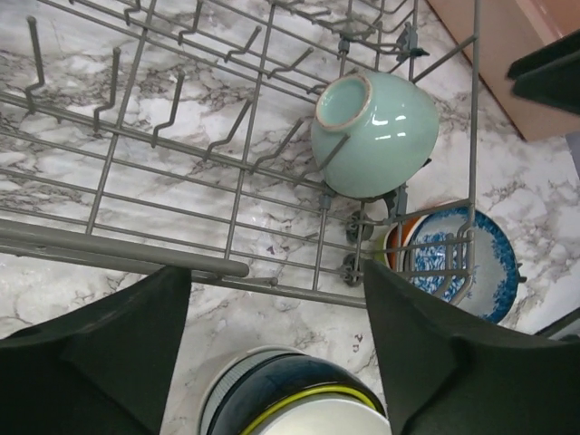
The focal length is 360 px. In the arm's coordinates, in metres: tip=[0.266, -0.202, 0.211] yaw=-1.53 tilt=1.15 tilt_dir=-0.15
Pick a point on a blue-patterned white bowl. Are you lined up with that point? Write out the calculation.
Blue-patterned white bowl: pixel (488, 301)
Going straight down, the gripper lands at: (250, 274)
Error right in the picture ≈ 0.270 m
Error up in the picture ≈ -0.010 m
Picture right, in the arm's axes = (cos(yaw), sin(yaw)) = (cos(-1.53), sin(-1.53)) = (0.041, -0.999)
Picture up, in the arm's axes = (-sin(yaw), cos(yaw)) = (0.999, 0.041)
Move = error right × picture right + error up × picture up = 0.270 × (0.041, -0.999) + (-0.010) × (0.999, 0.041) = (0.001, -0.270) m
Goal = tip + move = (0.266, -0.202) + (0.001, -0.270) = (0.267, -0.472) m
Distance to move = √(0.001² + (-0.270)²) = 0.270 m
Lined up (within 0.02 m)? 0.270 ≥ 0.02, so no
